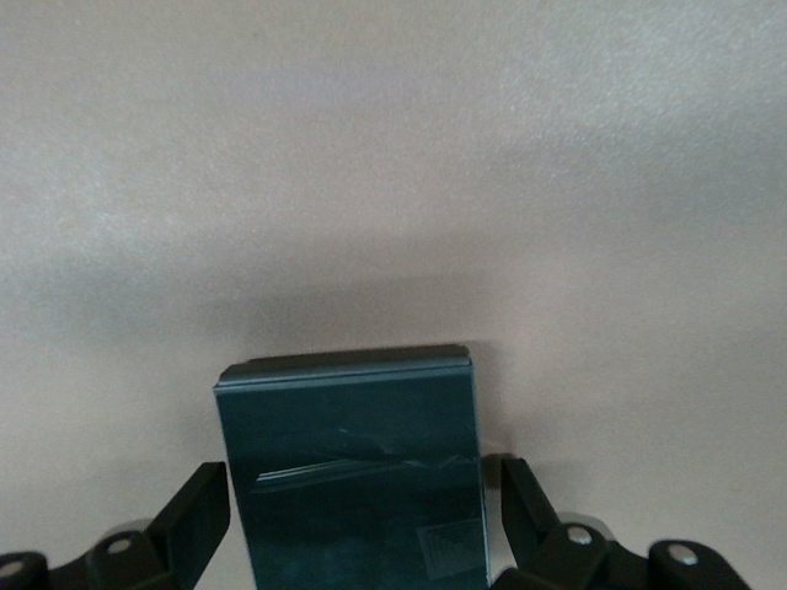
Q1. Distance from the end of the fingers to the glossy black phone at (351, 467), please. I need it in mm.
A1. About 34 mm.

